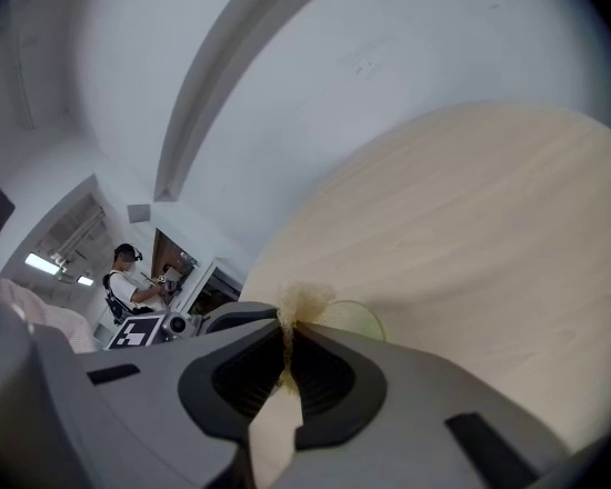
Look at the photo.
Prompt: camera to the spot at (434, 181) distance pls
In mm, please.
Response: 281 mm

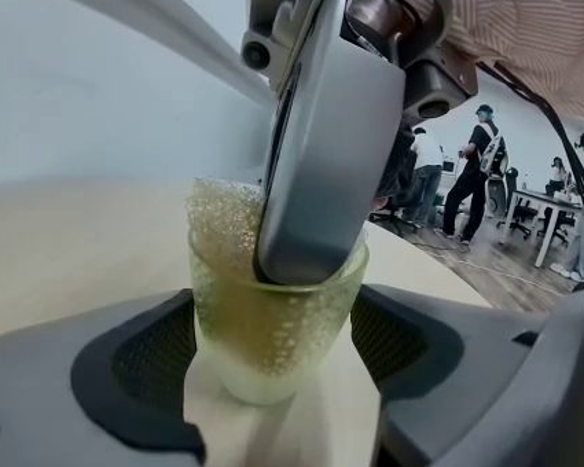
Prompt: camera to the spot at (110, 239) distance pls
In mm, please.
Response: 224 mm

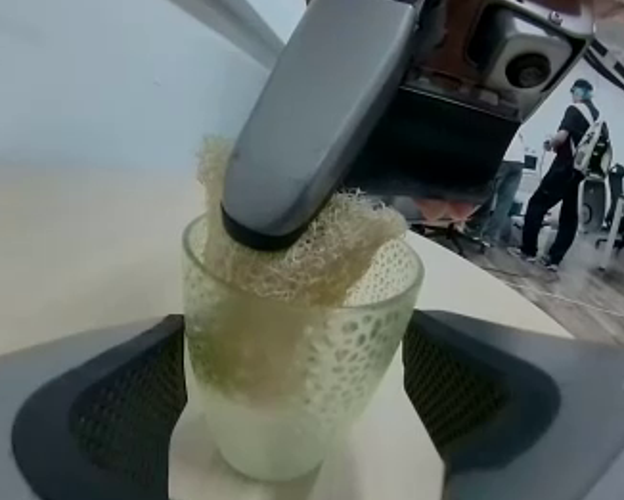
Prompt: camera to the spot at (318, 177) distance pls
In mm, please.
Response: 71 mm

